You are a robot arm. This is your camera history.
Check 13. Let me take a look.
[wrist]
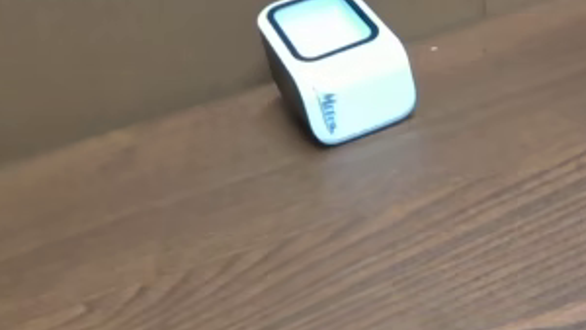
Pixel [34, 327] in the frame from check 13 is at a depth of 0.390 meters.
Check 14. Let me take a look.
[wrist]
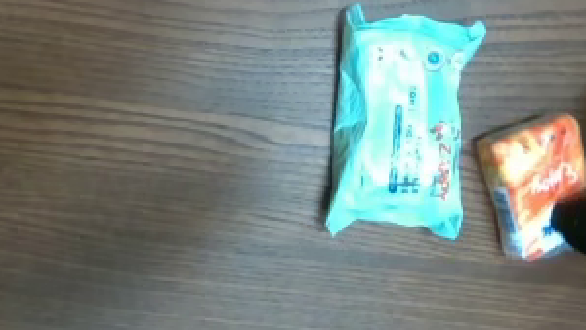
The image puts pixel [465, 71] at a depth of 0.384 meters.
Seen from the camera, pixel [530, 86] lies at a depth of 0.391 meters.
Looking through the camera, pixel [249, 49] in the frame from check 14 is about 0.364 meters away.
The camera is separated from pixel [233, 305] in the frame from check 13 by 0.368 meters.
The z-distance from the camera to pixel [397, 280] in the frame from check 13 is 0.355 meters.
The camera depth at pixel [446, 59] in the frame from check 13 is 0.584 meters.
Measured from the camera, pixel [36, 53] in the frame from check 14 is 0.348 meters away.
